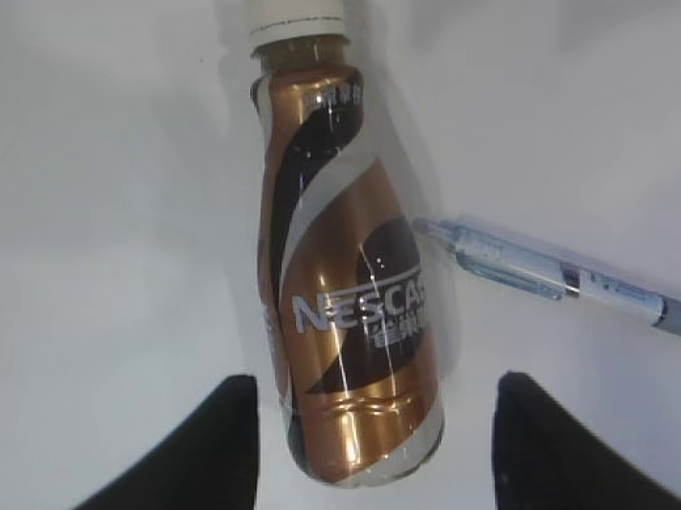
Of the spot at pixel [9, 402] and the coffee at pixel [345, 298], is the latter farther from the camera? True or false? False
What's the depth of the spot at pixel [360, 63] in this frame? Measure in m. About 0.238 m
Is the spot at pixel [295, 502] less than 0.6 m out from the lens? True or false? True
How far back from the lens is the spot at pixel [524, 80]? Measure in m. About 0.234 m
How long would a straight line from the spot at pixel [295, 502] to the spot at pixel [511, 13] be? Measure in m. About 0.215 m
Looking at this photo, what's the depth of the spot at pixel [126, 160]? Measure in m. About 0.253 m
